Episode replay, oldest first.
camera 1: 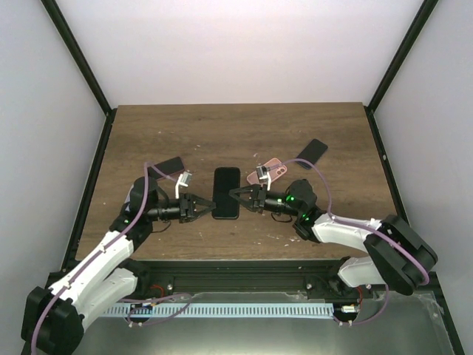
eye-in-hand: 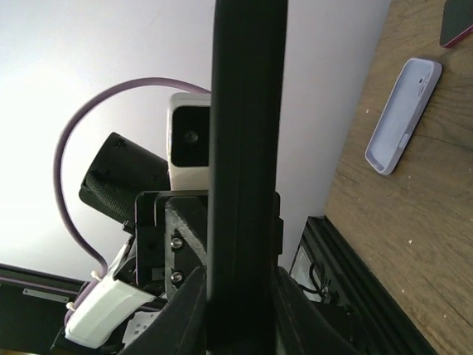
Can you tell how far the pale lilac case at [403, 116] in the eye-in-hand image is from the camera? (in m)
Approximately 0.431 metres.
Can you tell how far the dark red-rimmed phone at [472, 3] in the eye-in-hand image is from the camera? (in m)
Approximately 0.338 metres.
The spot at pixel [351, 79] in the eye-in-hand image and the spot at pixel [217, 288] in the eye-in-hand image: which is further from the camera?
The spot at pixel [351, 79] in the eye-in-hand image.
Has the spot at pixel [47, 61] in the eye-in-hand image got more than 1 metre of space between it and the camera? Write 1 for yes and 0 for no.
0
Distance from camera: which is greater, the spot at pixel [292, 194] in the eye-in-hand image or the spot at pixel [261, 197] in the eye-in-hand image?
The spot at pixel [292, 194] in the eye-in-hand image.
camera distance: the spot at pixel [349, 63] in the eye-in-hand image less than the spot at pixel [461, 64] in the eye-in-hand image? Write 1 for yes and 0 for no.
0
